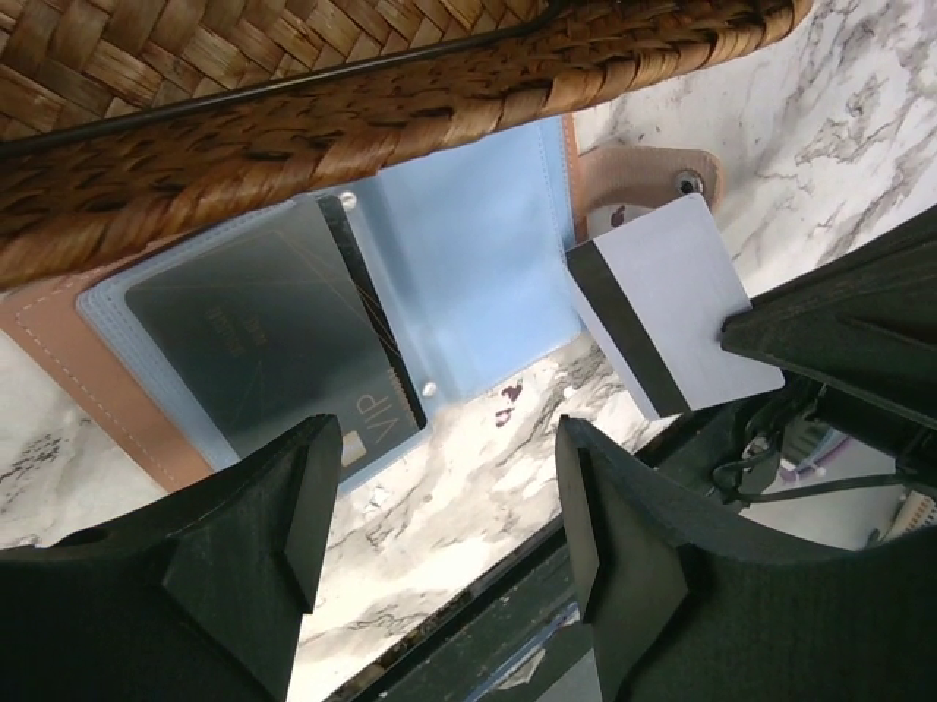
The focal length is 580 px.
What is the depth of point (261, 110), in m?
0.118
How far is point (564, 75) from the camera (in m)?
0.089
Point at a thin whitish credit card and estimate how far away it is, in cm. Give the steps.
Location: (659, 288)
Edges: (602, 348), (742, 287)
Apparent size = √((742 - 602)² + (348 - 287)²) = 153 px
Real size ≈ 5.3 cm
Depth = focal length × real size / apparent size = 580 × 5.3 / 153 = 20.1 cm
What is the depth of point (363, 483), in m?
0.190
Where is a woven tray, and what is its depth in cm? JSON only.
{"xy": [92, 189], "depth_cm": 7.4}
